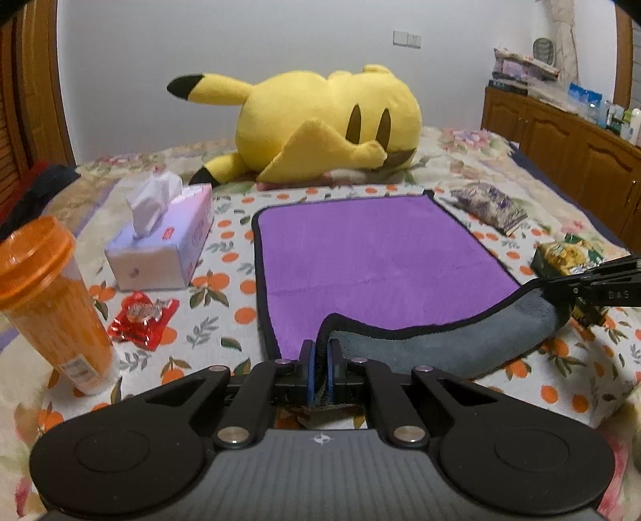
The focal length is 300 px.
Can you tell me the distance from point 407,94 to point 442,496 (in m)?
0.64

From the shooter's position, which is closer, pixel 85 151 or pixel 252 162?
pixel 252 162

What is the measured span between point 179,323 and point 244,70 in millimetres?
1461

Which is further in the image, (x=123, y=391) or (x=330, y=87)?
(x=330, y=87)

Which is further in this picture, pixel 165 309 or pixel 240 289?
pixel 240 289

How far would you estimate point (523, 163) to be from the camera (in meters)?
0.77

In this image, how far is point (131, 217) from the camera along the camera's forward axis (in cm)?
44.9

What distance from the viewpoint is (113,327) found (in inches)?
8.88

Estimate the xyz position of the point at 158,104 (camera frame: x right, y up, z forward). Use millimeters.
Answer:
(-864, 901, 1191)

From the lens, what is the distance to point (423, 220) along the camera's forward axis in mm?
400

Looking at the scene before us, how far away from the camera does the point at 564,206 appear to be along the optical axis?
0.56 metres

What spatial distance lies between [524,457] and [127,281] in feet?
1.12

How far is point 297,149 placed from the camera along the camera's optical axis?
0.45 m

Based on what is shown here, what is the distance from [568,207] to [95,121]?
2.09 m

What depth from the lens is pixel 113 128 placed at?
46.47 inches

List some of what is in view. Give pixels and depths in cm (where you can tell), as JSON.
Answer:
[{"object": "red wrapper", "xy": [140, 317], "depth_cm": 23.4}, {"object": "yellow plush toy", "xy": [321, 128], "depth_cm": 42.4}, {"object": "purple towel", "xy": [377, 257], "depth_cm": 33.1}, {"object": "tissue box", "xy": [164, 245], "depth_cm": 25.4}, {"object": "wooden cabinet", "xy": [569, 144]}, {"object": "orange cup", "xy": [52, 305]}]

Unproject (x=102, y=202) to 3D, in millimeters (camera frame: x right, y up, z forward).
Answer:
(-448, 151, 469)

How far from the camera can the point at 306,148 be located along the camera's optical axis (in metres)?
0.45
